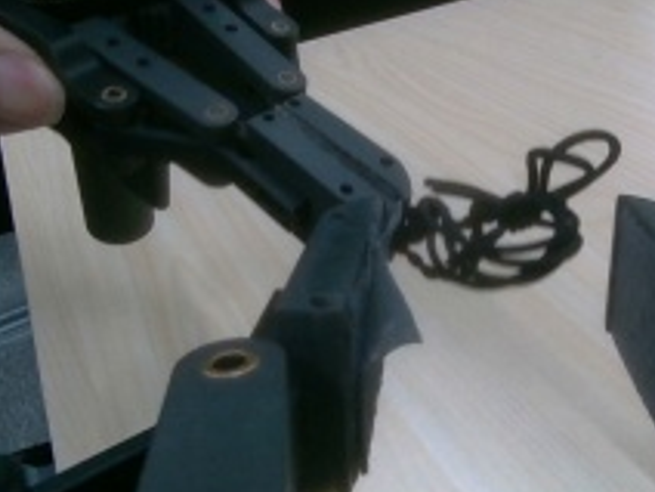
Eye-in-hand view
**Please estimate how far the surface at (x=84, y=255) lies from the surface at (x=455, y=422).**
8.5 inches

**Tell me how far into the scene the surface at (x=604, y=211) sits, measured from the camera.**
12.6 inches

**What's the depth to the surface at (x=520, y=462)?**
8.8 inches

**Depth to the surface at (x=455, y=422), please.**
9.5 inches

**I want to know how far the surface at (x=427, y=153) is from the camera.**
15.4 inches

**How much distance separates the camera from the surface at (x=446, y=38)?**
20.7 inches

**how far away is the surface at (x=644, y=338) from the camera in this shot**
3.4 inches

